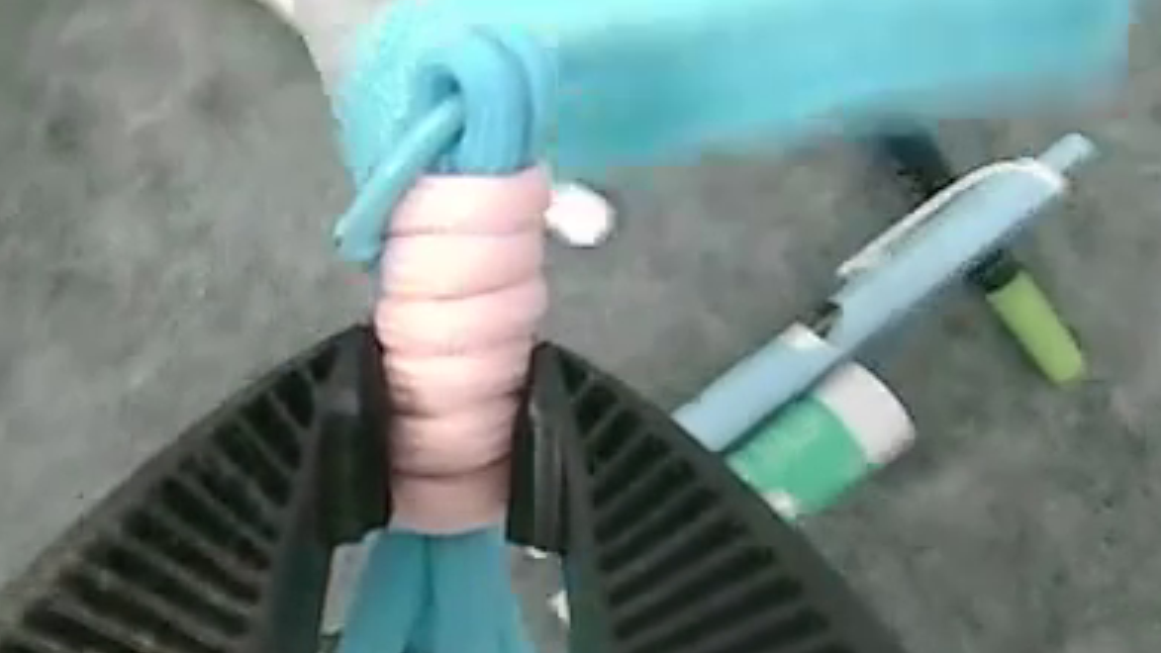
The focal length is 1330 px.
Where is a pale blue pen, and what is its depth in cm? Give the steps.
Position in the image: (930, 247)
Edges: (861, 252), (908, 314)
Size in the image = √((908 - 861)² + (314 - 252)²) = 78 px
Real size ≈ 1.6 cm
Depth = focal length · real size / size in the image = 1330 · 1.6 / 78 = 27.3 cm
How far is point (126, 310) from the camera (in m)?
0.272
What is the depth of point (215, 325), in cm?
27.4
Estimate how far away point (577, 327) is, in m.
0.285
